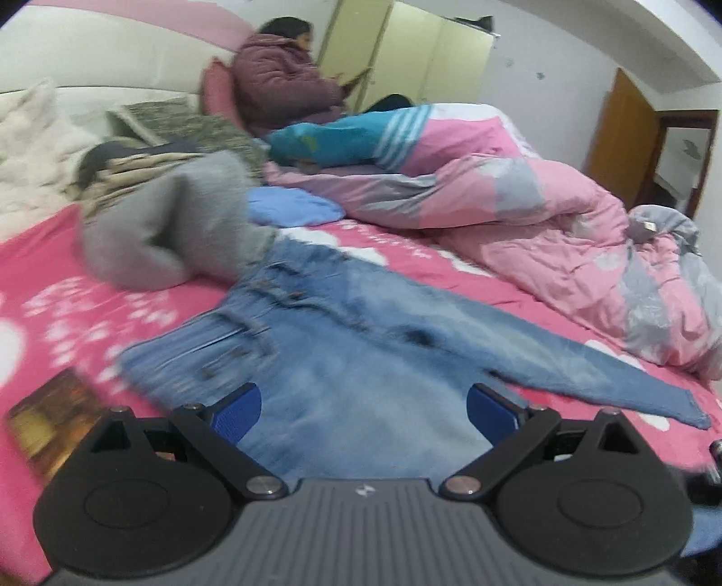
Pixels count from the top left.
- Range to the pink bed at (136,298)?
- approximately 28 cm
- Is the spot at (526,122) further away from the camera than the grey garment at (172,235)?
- yes
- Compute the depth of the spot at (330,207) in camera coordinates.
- approximately 68 cm
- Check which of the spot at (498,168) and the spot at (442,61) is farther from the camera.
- the spot at (442,61)
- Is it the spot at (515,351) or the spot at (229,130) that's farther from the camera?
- the spot at (229,130)
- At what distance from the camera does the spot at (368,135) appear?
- approximately 68 cm
